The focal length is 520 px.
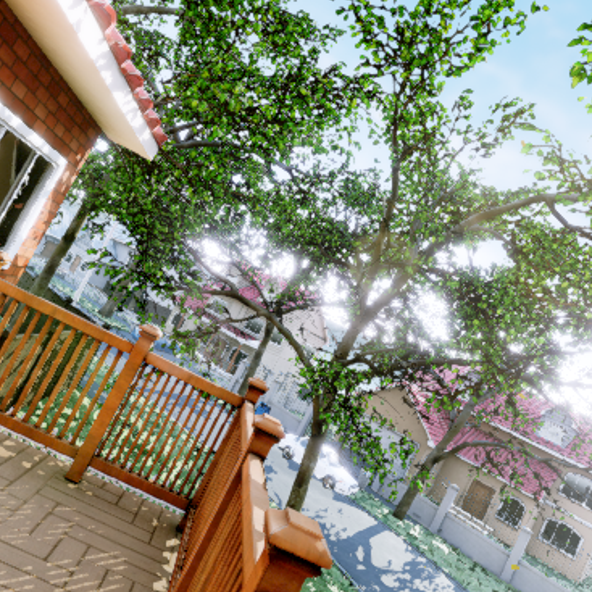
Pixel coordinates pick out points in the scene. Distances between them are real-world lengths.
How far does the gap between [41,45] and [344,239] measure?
12390 millimetres

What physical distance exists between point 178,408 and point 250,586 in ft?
81.4

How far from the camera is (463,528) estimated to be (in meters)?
25.0

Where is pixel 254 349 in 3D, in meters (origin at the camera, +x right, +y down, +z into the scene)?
(-3.42, 4.32, 42.10)

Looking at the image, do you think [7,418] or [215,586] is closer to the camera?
[215,586]

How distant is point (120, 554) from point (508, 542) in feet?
111

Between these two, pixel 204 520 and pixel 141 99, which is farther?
pixel 141 99

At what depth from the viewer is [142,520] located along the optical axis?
3.30m

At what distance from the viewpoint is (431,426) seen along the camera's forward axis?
106ft

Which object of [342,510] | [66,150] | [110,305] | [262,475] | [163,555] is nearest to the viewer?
[262,475]

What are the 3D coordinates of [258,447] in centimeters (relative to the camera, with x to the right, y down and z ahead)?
(-16, 64, 218)

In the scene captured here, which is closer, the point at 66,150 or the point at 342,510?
the point at 66,150

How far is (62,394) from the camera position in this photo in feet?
59.2

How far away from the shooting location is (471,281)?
12737 mm

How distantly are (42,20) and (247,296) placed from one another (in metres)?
40.9

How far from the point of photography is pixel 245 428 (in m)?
2.65

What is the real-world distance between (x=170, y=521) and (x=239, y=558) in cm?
219

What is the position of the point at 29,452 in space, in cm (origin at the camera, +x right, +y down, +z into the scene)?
(-177, 104, 344)

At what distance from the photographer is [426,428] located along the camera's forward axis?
3160cm

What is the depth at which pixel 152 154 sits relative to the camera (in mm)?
6706

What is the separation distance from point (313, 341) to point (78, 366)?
30096 mm

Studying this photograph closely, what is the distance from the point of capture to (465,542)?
24.7 meters

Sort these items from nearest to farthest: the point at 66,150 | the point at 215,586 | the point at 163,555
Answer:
the point at 215,586
the point at 163,555
the point at 66,150
